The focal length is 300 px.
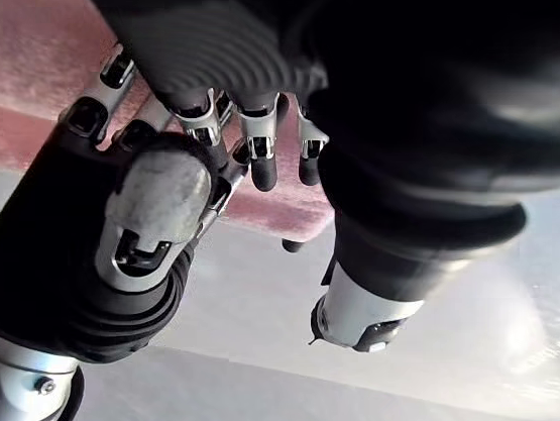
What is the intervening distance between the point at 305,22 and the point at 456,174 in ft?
0.160

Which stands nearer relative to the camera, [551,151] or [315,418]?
[551,151]

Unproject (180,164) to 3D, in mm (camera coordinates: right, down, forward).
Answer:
(-30, -14, 95)

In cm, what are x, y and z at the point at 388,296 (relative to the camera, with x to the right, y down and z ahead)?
(4.4, 3.5, 12.1)

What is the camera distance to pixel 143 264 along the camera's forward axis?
9.7cm

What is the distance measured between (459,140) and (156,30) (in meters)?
0.077

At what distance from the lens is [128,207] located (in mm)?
92

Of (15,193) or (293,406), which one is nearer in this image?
(15,193)

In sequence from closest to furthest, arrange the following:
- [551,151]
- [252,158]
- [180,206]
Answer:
[551,151]
[180,206]
[252,158]

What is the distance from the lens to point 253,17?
0.075 metres

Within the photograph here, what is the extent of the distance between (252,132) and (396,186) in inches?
4.81

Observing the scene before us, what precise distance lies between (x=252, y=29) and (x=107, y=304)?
9.8cm

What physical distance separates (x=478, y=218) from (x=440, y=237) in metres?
0.012

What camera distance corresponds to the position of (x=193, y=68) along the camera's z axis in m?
0.088

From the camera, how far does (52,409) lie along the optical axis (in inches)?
4.74

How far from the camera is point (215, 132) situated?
14.9 cm

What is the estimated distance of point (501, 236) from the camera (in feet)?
0.283

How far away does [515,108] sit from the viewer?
0.194ft

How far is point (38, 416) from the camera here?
11.6 cm

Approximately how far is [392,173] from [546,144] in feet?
0.111

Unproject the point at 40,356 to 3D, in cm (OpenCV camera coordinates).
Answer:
(-8.0, 5.0, 10.7)

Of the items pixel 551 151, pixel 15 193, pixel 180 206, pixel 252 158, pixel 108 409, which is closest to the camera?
pixel 551 151
